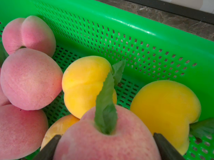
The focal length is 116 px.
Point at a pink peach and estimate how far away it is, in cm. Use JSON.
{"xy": [104, 156], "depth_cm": 5.9}
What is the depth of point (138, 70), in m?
0.179
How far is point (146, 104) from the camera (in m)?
0.130
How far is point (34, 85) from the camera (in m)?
0.139
